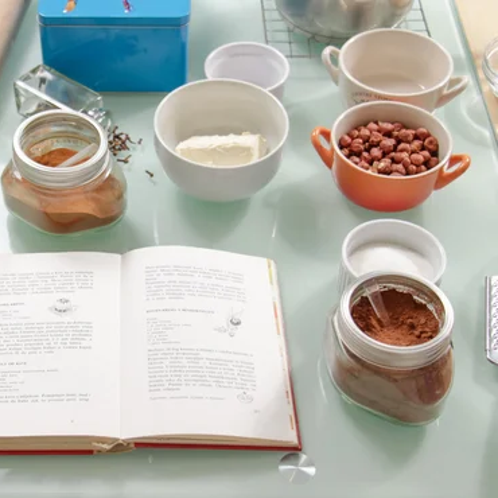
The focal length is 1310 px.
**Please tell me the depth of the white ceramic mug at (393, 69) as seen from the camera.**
130.4 centimetres.

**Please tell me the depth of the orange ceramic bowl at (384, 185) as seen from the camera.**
116.2 centimetres.

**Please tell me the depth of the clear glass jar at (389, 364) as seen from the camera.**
99.9 centimetres.

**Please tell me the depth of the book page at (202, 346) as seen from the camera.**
108.9 centimetres.

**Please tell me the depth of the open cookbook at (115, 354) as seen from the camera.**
109.4 centimetres.

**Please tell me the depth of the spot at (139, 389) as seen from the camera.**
106.6 centimetres.

